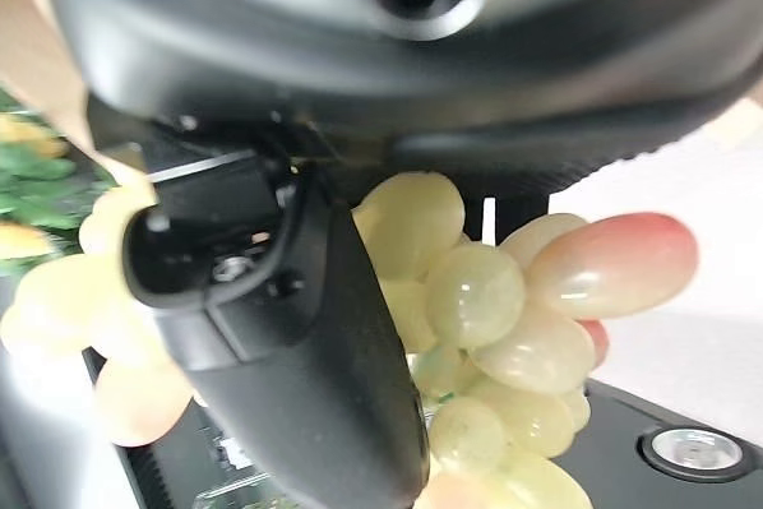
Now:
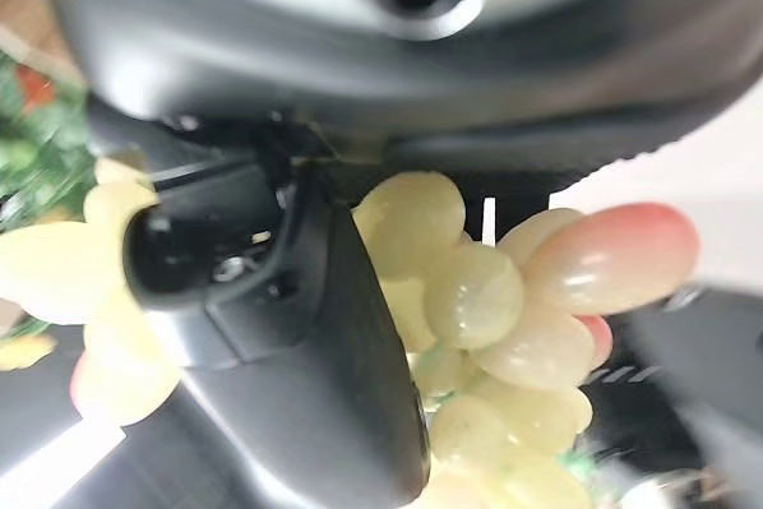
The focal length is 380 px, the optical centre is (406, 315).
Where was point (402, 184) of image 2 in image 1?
moved
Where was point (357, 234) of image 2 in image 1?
on the gripper
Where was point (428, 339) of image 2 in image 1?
moved
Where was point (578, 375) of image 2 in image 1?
on the gripper
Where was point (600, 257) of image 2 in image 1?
moved
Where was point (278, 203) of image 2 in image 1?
on the gripper
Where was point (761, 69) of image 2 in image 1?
on the gripper
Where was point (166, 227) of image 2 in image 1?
on the gripper
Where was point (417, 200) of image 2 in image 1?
moved
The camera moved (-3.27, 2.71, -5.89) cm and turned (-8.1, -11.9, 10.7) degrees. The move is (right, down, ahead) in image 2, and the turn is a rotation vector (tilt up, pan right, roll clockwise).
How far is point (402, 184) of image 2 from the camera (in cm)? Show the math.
In image 1: it moved, so can't triangulate
Depth by eye ≈ 8.2 cm
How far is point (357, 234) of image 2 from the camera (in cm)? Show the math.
In image 1: it moves with the camera, so can't triangulate
Depth by eye ≈ 6.8 cm
